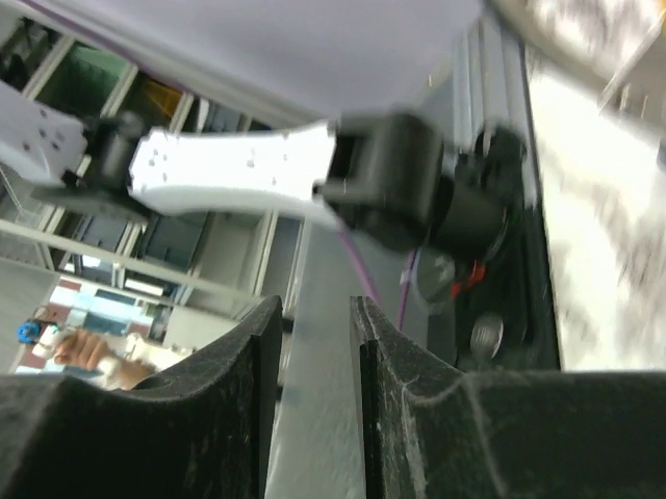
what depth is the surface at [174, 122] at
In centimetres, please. About 213.0 centimetres from the camera.
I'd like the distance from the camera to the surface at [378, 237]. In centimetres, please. The surface at [378, 237] sits about 29.0 centimetres away.
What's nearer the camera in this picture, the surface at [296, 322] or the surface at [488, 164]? Pretty sure it's the surface at [488, 164].
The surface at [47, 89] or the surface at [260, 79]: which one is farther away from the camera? It would be the surface at [47, 89].
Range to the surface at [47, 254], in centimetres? Roughly 186.2 centimetres from the viewpoint.
